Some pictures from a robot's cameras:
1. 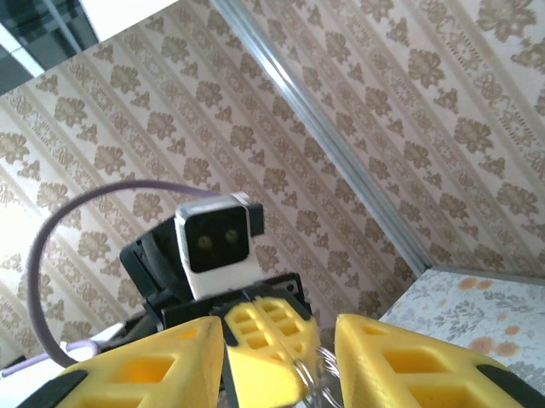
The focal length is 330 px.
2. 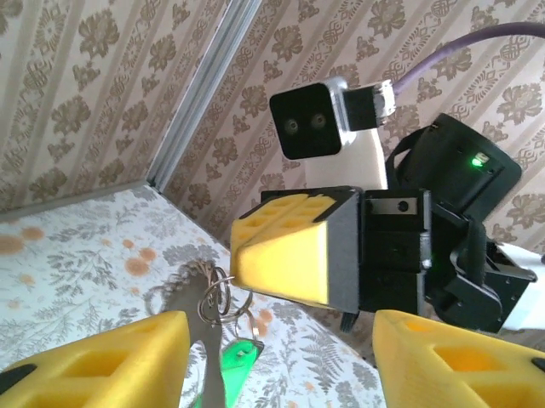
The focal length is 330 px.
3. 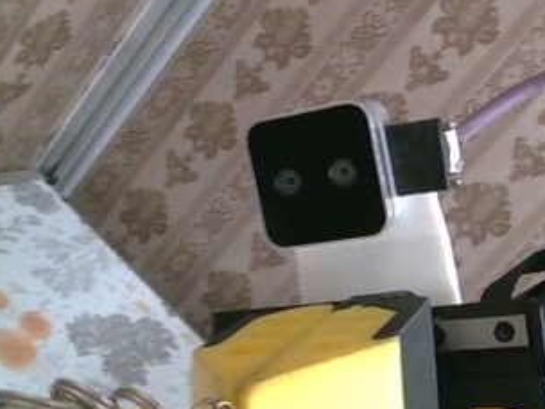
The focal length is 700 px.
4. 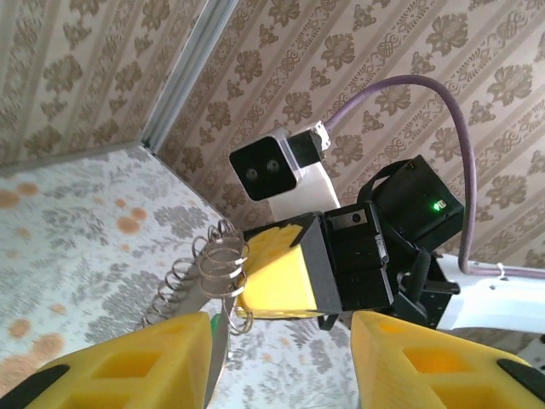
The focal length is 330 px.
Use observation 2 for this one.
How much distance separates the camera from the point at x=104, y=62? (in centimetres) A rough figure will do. About 50 cm.
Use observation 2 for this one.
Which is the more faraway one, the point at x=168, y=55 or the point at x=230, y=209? The point at x=230, y=209.
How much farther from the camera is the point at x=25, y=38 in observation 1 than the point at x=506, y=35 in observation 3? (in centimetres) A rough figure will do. 179 cm.
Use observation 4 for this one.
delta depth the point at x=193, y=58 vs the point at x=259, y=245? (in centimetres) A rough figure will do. About 54 cm.
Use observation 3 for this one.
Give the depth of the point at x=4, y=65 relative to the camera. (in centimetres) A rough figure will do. About 66 cm.
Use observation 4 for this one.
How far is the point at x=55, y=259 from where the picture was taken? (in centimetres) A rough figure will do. About 47 cm.
